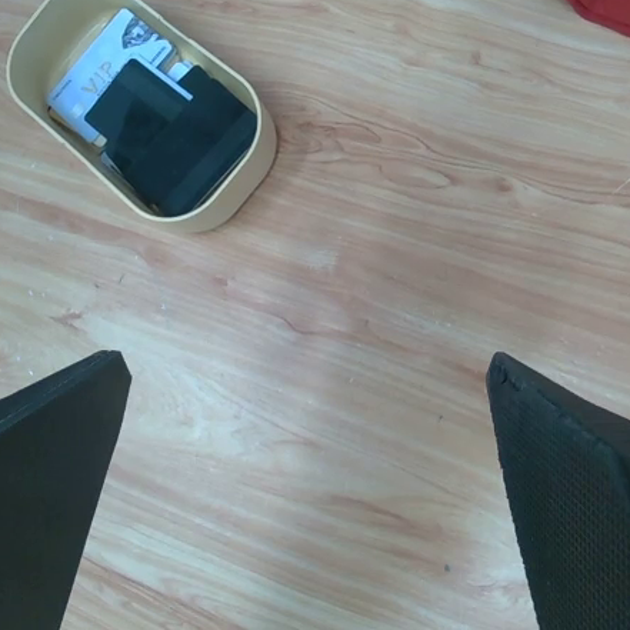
<question>Depth to the black card seen at (175, 137), please. [millimeters] Tell me briefly. (Use "None" if it's out of view.)</question>
<answer>Close to 396 millimetres.</answer>
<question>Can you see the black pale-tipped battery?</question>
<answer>nope</answer>
